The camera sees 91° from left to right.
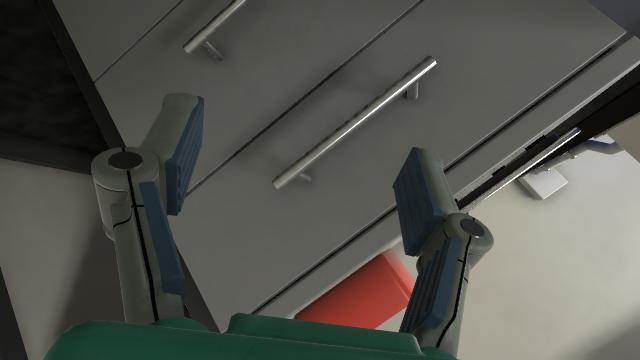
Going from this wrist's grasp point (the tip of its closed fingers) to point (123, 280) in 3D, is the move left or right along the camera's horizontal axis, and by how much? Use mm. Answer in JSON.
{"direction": "left", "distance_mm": 35}

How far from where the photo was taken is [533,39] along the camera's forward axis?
0.28m

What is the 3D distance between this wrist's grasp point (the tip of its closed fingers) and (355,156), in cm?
18.3

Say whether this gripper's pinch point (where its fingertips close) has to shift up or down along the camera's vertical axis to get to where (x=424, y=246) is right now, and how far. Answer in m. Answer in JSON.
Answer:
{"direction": "down", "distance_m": 0.033}

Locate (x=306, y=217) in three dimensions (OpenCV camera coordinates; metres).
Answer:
(-0.013, 0.036, 0.308)

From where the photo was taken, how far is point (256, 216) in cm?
32.3

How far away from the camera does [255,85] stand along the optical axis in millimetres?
349

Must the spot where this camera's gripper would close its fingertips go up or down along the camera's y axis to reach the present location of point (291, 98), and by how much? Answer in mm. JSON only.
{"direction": "up", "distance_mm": 76}

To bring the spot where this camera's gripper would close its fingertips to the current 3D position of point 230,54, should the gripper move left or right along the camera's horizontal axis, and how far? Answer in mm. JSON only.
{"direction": "left", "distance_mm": 98}

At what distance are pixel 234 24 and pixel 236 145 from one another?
0.485ft

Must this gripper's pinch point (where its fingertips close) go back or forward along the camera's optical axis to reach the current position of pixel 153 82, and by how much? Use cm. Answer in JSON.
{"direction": "forward", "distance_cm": 26.4}

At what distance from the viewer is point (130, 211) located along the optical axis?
0.07 m

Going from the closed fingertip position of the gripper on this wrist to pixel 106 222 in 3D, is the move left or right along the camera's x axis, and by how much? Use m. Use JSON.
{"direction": "left", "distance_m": 0.052}

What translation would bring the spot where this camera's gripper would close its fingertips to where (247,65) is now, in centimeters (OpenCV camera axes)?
(-7.7, -11.9, 23.0)

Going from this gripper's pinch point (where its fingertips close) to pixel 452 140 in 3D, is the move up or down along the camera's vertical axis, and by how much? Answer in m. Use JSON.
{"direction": "up", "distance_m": 0.026}

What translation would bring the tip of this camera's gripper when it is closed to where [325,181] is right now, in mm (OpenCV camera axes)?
(10, 11, 182)

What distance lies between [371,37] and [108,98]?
13.29 inches

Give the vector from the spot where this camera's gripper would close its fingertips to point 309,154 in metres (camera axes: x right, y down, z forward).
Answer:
(-0.004, -0.012, 0.144)

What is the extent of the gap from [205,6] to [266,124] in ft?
0.60

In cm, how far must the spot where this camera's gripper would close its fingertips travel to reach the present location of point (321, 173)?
18.5
